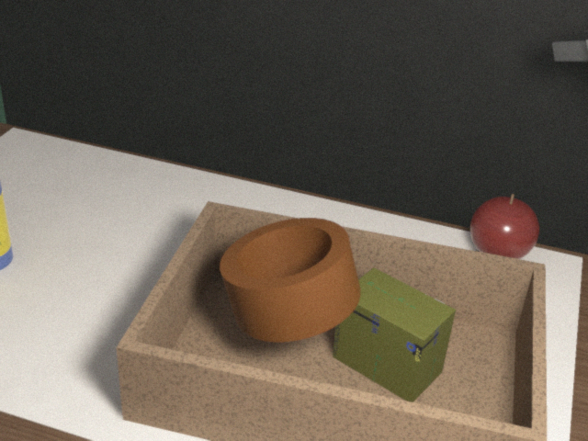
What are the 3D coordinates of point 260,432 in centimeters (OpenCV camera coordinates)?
(-2.4, 15.3, 59.6)

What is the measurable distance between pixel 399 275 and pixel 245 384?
21.0cm

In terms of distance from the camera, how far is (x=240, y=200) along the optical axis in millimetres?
886

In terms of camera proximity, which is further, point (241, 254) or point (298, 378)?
point (241, 254)

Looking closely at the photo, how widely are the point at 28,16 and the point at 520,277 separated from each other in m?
0.903

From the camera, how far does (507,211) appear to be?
78.9 cm

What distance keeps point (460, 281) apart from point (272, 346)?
0.173m

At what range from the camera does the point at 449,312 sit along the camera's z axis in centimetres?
64.0

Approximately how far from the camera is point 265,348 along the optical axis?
696 millimetres

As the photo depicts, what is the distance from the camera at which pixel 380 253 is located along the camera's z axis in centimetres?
71.9

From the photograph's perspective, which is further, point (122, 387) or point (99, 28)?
point (99, 28)

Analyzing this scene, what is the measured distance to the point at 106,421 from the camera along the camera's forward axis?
0.625 meters

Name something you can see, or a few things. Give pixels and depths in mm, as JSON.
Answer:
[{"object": "box", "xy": [395, 335], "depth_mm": 631}]

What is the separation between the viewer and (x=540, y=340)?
0.616 m

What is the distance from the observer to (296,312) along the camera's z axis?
23.63 inches

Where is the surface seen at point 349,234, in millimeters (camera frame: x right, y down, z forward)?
(48, 12, 716)

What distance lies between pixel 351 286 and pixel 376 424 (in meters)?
0.109
